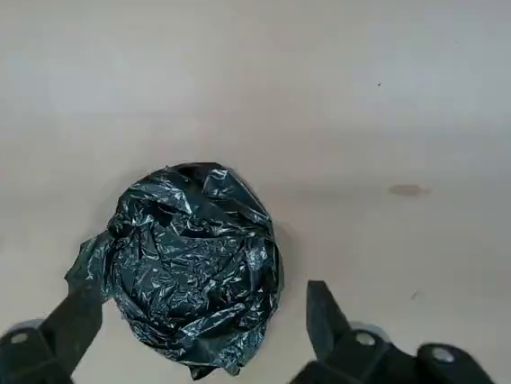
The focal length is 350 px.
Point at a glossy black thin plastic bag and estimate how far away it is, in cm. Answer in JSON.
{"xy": [185, 257], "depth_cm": 63.4}
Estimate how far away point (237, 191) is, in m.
0.59
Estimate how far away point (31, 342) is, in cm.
9.5
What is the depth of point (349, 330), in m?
0.10
